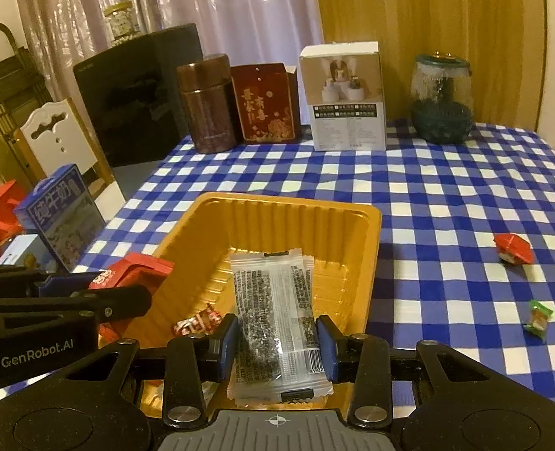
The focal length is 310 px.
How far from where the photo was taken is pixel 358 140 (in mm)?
540

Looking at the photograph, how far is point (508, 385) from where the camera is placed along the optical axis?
2.15 inches

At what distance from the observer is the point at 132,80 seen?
74.9 cm

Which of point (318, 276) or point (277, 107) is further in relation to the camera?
point (277, 107)

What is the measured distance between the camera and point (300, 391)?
4.71 inches

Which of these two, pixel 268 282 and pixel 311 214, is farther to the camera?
pixel 311 214

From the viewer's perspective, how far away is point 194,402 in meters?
0.06

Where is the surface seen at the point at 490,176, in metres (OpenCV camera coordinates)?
(0.348, -0.085, 0.432)

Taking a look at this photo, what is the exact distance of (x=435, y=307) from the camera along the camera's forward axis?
276 mm

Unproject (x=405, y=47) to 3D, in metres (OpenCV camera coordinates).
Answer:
(0.255, -0.363, 0.531)

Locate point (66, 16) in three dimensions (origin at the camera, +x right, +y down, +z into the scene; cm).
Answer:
(-124.0, -126.9, 126.3)

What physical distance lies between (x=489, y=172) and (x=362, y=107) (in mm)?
244

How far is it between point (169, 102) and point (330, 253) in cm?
66.5

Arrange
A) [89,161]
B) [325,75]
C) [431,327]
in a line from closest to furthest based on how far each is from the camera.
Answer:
[431,327], [325,75], [89,161]

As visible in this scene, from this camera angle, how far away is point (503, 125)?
0.57 metres

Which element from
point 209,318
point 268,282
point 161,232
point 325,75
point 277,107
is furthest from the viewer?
point 277,107

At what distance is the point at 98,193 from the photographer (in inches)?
55.01

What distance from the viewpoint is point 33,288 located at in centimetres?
14.7

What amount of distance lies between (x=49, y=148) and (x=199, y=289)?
1.25 meters

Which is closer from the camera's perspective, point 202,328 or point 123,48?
point 202,328

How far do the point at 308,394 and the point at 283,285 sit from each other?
5.2cm

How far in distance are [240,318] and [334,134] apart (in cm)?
47.4

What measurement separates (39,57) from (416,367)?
8.161 feet
